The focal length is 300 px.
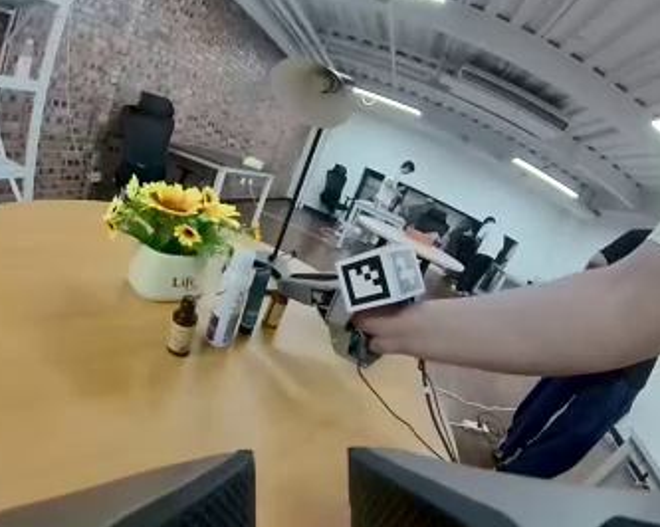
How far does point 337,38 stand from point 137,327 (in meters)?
4.95

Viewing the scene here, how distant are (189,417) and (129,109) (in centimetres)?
248.0

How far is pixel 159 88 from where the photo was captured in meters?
2.27

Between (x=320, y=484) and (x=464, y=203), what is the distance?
5951 millimetres

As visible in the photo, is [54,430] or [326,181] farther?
[326,181]

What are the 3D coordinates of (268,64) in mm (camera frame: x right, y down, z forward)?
(-763, -2722, 3665)

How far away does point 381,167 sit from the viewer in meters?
5.77

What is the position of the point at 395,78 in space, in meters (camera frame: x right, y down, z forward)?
(1.098, -3.008, 4.530)

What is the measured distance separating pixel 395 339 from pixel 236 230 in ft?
0.96

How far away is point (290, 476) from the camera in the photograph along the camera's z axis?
25.0 cm

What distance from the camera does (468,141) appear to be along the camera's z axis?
522.0 centimetres

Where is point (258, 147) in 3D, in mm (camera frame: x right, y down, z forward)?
(-1070, -1818, 4452)

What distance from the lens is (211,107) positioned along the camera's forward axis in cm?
305.5

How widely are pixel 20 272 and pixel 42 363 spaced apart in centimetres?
20.2

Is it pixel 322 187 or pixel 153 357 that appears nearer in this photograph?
pixel 153 357

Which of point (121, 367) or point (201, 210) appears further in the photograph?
point (201, 210)

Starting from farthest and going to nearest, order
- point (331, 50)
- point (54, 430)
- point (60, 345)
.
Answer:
point (331, 50) > point (60, 345) > point (54, 430)

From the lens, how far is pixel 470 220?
547.8 cm

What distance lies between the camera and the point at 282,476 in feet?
0.81

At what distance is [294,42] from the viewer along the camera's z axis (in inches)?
148.90

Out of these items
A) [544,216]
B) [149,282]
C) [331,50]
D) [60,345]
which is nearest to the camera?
[60,345]

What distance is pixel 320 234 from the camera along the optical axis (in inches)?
194.79

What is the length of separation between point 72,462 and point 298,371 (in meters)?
0.30
